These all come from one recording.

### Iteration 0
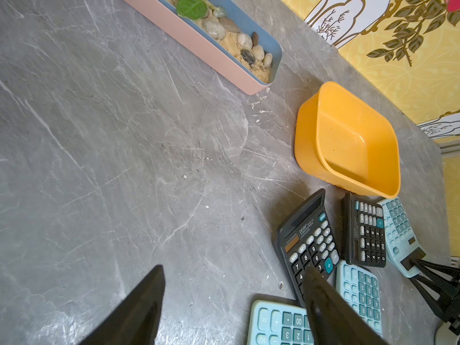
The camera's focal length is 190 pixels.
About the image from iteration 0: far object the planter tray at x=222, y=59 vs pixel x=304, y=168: pixel x=304, y=168
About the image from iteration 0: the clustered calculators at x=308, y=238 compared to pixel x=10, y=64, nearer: pixel x=10, y=64

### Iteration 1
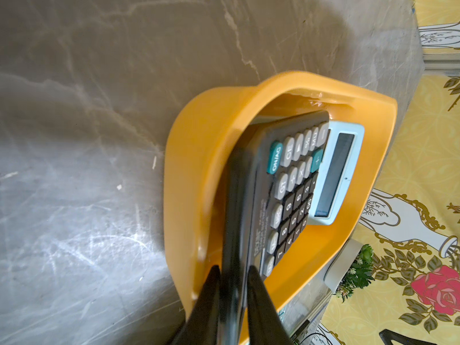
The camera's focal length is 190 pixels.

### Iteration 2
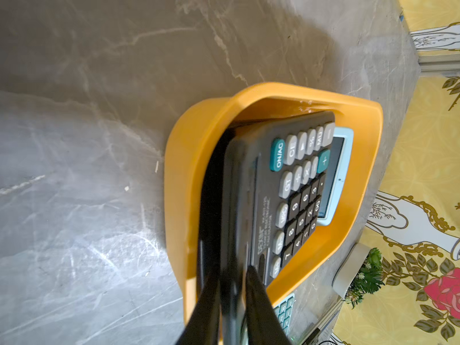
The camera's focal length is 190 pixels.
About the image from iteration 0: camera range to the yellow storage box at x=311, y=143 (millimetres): 315
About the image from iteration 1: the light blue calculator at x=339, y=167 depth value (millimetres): 212
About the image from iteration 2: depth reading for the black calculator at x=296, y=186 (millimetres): 132
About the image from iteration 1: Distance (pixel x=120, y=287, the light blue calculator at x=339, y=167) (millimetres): 226
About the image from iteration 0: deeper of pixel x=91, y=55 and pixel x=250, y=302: pixel x=250, y=302
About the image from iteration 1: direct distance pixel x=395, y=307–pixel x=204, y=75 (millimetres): 873
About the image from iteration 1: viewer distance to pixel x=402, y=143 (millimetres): 589
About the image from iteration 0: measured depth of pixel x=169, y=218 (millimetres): 248
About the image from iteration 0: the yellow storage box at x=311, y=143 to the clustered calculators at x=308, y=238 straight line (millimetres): 145
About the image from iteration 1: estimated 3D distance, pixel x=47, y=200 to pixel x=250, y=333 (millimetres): 105
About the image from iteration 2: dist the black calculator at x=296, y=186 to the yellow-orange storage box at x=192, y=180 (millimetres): 81
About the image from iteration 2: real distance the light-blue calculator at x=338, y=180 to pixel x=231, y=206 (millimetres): 195
